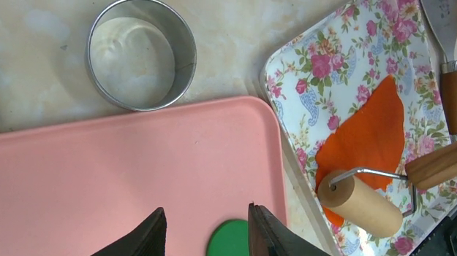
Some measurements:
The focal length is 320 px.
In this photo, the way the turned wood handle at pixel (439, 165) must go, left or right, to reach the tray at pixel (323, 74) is left.
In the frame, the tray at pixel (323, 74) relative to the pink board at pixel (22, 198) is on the right.
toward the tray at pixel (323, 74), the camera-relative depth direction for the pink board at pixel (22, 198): farther
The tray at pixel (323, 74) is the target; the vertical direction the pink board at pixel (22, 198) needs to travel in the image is up.
